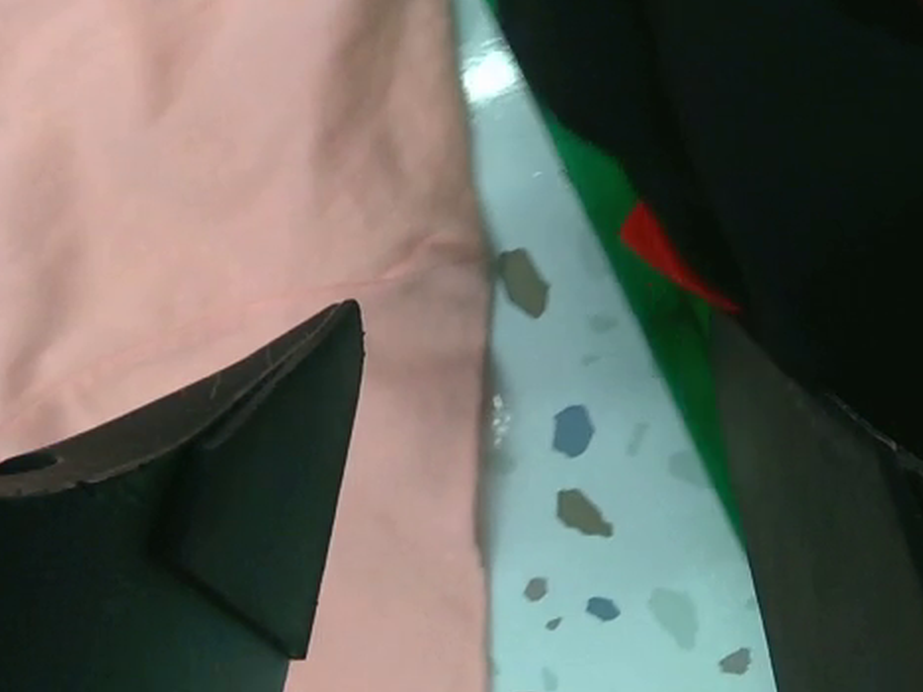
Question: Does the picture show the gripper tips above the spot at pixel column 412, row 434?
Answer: yes

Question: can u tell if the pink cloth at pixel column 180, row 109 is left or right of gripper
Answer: left

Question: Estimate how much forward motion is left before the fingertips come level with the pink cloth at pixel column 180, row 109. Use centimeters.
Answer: 8.7

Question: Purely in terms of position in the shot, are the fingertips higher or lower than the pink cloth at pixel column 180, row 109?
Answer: lower

